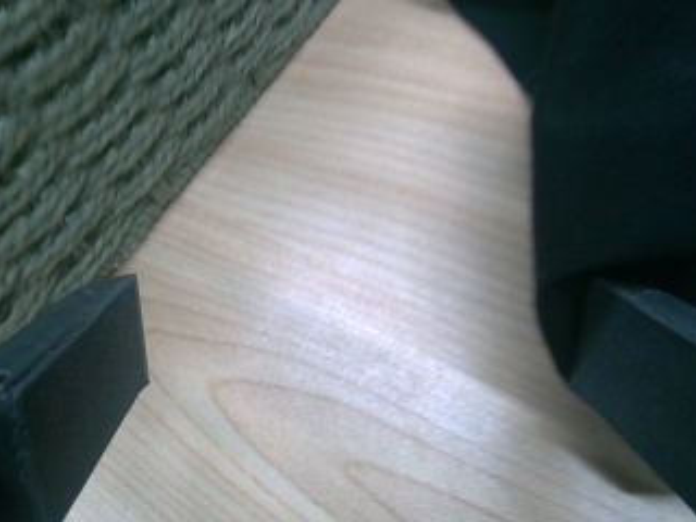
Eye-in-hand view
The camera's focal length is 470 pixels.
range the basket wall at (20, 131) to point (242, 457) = 8.9 cm
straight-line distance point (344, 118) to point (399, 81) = 2.5 cm
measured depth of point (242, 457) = 11.4 cm
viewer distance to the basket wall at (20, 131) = 9.4 cm
